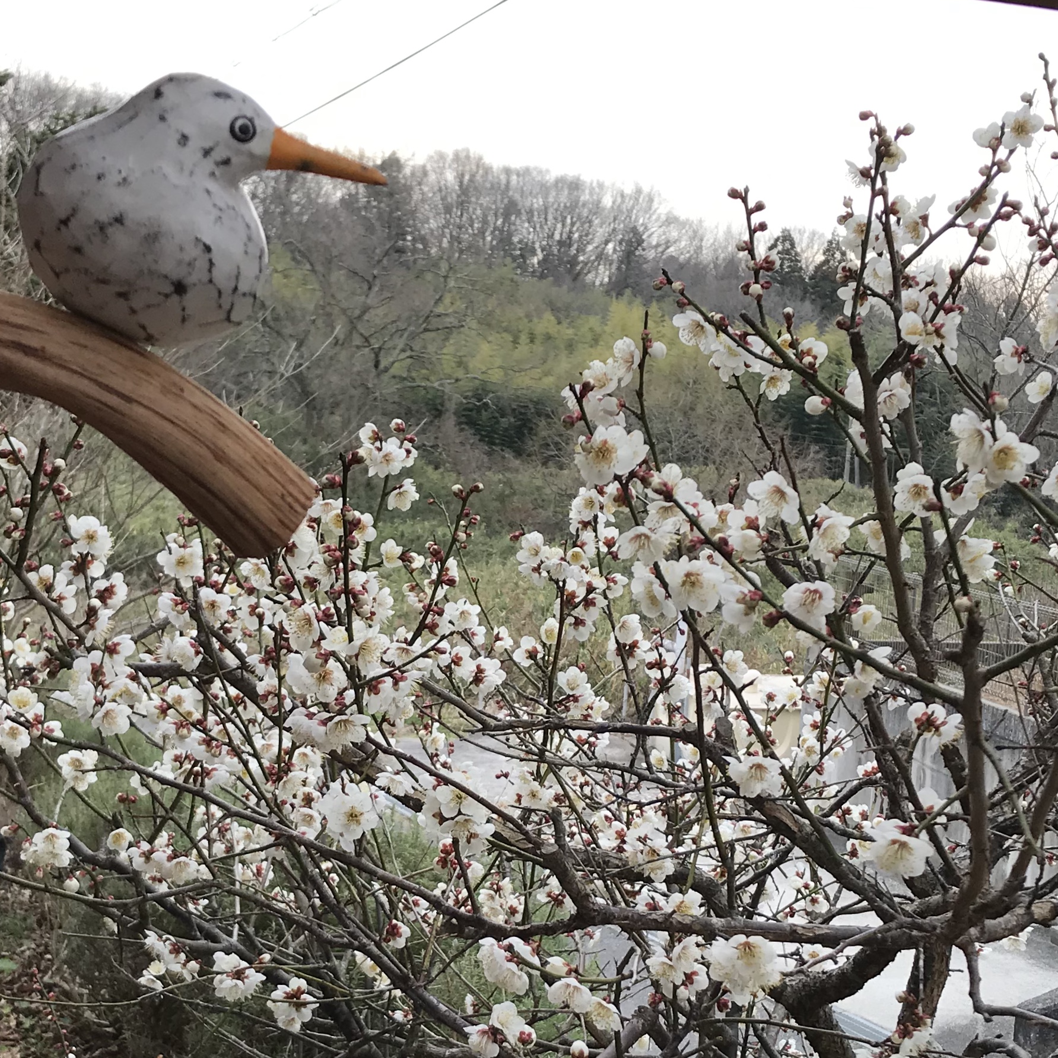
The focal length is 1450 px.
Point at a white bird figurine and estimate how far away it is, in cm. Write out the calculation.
Position in the image: (161, 209)
Opposite edges: (43, 279), (288, 133)
Size in the image = √((288 - 43)² + (279 - 133)²) = 285 px
Actual size ≈ 9.3 cm
Distance from the camera = focal length · actual size / size in the image = 1450 · 9.3 / 285 = 47.3 cm
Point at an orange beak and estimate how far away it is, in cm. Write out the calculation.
Position in the image: (317, 160)
Opposite edges: (272, 147), (386, 181)
Size in the image = √((386 - 272)² + (181 - 147)²) = 119 px
Actual size ≈ 4.1 cm
Distance from the camera = focal length · actual size / size in the image = 1450 · 4.1 / 119 = 50.0 cm
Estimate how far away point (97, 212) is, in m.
0.468
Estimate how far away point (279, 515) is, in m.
0.470
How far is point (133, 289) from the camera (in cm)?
47.3
